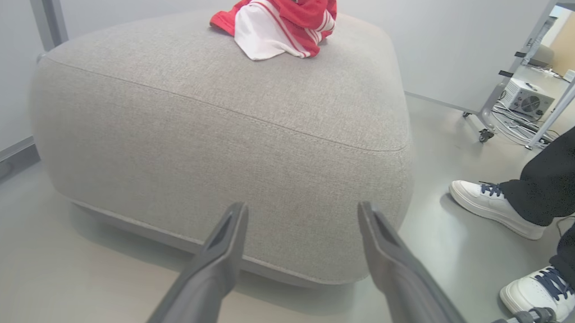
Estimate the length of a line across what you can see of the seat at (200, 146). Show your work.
Physical size ≈ 54.3 cm
Edge pixels: (35, 143), (415, 152)
Size in the image = sqrt((415 - 35)^2 + (152 - 143)^2) = 380 px
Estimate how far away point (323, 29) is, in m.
0.42
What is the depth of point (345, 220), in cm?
34.7
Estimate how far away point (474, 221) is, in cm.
81.9
